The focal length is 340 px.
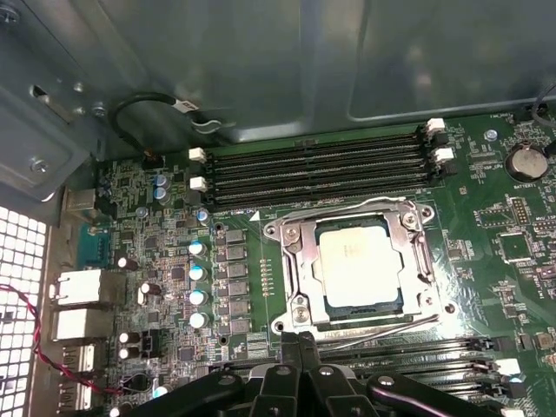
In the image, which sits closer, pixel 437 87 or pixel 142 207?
pixel 437 87

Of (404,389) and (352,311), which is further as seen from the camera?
(352,311)

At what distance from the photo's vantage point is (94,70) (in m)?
0.162

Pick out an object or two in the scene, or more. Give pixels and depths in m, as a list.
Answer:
- cpu cover (297,254): 0.199 m

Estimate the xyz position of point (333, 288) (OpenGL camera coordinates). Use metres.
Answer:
(0.030, -0.042, -0.189)

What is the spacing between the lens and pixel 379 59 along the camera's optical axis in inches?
6.76

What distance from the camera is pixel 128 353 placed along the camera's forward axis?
7.17 inches

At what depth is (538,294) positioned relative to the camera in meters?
0.186

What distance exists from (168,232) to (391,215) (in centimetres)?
13.6

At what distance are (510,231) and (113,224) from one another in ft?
0.794

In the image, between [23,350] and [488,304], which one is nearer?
[23,350]

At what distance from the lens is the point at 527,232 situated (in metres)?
0.197

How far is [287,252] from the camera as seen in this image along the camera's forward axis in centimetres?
20.1

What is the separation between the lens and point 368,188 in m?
0.211

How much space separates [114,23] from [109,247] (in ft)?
0.426

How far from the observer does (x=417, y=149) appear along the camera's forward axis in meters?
0.214

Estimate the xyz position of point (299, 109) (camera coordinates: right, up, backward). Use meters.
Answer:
(0.013, 0.062, -0.207)

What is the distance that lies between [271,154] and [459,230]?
123 mm
